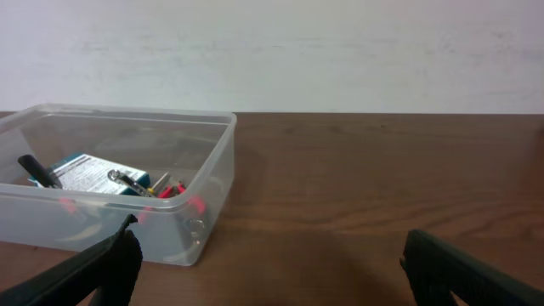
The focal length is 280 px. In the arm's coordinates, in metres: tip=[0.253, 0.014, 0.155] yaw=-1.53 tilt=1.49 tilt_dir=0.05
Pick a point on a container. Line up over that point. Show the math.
Container: at (161, 141)
Spot straight below the gripper: below the picture
Offset right in the picture ≈ -0.168 m
Offset up in the picture ≈ 0.298 m
Picture right, in the arm's axes = (cos(yaw), sin(yaw)) = (cos(-1.53), sin(-1.53)) = (0.041, -0.999)
Picture up, in the arm's axes = (-sin(yaw), cos(yaw)) = (0.999, 0.041)
Move = offset right × picture right + offset up × picture up = -0.168 × (0.041, -0.999) + 0.298 × (0.999, 0.041) = (0.291, 0.180) m
Goal = tip + move = (0.253, 0.014) + (0.291, 0.180) = (0.544, 0.194) m
Length of the move = √(0.291² + 0.180²) = 0.342 m
Already lined up (within 0.02 m)? 0.342 ≥ 0.02, so no
